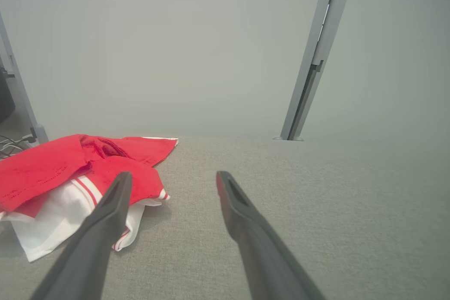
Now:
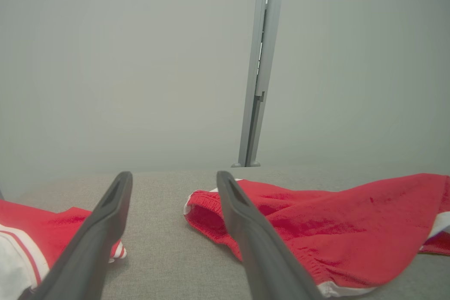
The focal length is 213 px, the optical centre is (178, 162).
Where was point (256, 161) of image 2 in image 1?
[300, 137]
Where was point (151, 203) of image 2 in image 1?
[195, 163]
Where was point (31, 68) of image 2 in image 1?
[82, 22]
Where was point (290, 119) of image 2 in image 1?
[347, 94]
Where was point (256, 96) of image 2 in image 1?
[312, 65]
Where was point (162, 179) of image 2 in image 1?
[205, 142]
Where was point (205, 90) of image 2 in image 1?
[257, 54]
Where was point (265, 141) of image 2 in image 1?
[313, 116]
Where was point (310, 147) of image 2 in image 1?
[364, 128]
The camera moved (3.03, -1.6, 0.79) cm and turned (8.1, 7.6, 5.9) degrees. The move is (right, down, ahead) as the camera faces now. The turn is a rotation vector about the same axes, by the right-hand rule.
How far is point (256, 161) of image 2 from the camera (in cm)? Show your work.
In image 1: (300, 137)
Lens distortion: small
Corrected for the turn = (300, 137) rotated by (-8.1, -7.6, -5.9) degrees = (263, 158)
Parallax in x = 263 − 256 = 7 px, too small to triangulate
Estimated depth ≈ 82.8 cm
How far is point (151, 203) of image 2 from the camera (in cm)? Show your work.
In image 1: (195, 163)
Lens distortion: small
Corrected for the turn = (195, 163) rotated by (-8.1, -7.6, -5.9) degrees = (168, 193)
Parallax in x = 168 − 151 = 17 px
Pixels from centre = 168 − 178 = -10 px
Depth = (focal length × move right − pixels from centre × move ahead) ÷ parallax = (213 × 3.03 − (-10) × 0.79) ÷ 17 = (645.39 − (-7.9)) ÷ 17 = 653.29 ÷ 17 = 38.4 cm
